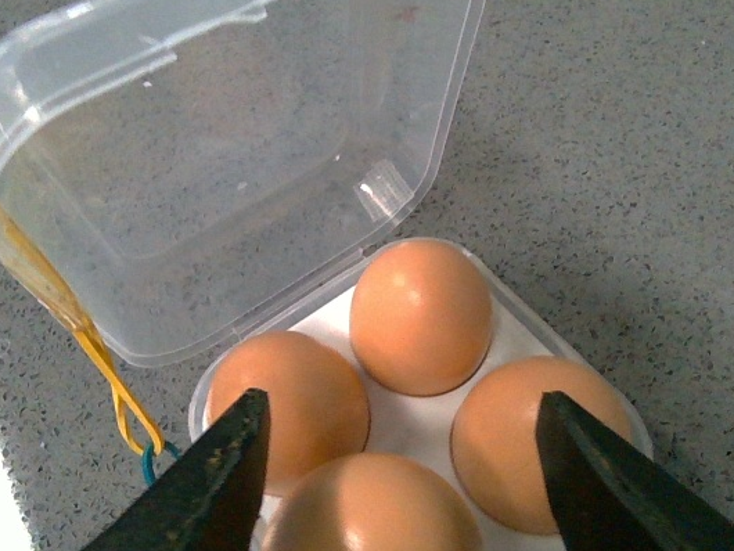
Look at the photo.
<question>Any rounded hinged lid in view? Format: JSON</question>
<answer>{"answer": true}</answer>
<question>Find the white four-hole tray. Give the pixel, then the depth in centimeters. Format: JSON</question>
<answer>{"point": [407, 431], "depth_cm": 15.3}</answer>
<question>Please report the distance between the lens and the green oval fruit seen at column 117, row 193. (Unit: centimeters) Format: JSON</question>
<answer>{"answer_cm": null}</answer>
<question>distance camera the spot at column 327, row 314
(Unit: centimeters) Format: JSON</question>
<answer>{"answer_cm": 17.0}</answer>
